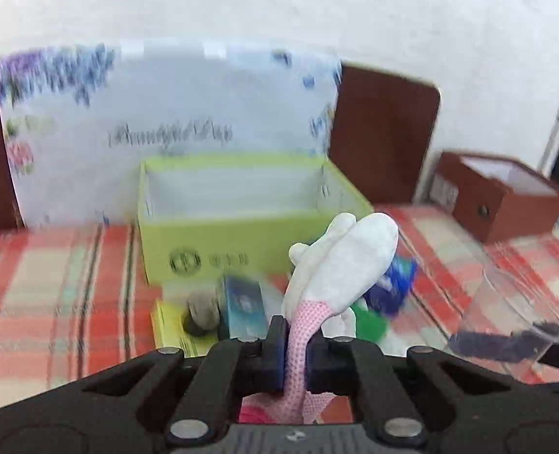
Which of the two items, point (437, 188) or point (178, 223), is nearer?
point (178, 223)

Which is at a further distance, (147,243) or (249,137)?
(249,137)

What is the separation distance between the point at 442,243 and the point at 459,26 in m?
0.40

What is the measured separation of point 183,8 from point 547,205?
73.3cm

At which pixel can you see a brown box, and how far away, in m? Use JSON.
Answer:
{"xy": [500, 193], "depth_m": 0.527}

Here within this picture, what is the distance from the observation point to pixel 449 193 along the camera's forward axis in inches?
25.41

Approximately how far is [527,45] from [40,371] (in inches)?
39.26

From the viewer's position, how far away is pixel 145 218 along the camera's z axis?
36.2cm

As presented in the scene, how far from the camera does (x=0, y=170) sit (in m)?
0.40

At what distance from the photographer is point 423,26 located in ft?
1.68

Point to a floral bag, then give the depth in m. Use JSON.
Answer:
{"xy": [168, 119], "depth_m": 0.456}

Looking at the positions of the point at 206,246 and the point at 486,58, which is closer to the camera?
the point at 206,246

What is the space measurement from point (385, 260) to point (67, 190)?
46.9 centimetres

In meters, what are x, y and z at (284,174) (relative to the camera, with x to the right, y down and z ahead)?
(0.007, -0.080, 0.550)

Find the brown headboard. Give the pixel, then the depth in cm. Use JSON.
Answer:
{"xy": [383, 129], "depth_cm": 57.3}

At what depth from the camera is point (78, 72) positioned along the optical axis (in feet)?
1.24

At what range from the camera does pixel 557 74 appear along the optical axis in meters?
0.66

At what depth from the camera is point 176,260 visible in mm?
392

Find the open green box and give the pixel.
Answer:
(247, 217)

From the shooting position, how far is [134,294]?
1.274 feet

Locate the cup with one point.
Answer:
[504,314]

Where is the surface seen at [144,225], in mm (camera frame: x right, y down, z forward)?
(-139, -2, 355)

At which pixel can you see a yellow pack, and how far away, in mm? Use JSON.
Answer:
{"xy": [175, 329], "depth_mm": 301}
